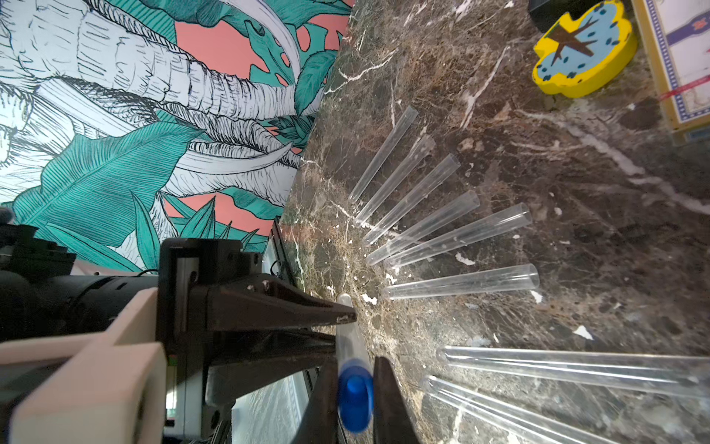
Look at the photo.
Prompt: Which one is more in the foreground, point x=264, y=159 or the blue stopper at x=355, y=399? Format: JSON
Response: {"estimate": "blue stopper at x=355, y=399"}

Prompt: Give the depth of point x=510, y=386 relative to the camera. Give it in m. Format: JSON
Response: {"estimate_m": 0.168}

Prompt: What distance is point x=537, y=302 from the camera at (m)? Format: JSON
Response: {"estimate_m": 0.165}

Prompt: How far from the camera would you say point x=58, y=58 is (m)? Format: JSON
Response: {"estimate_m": 0.462}

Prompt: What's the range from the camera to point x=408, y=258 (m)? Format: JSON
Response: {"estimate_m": 0.269}

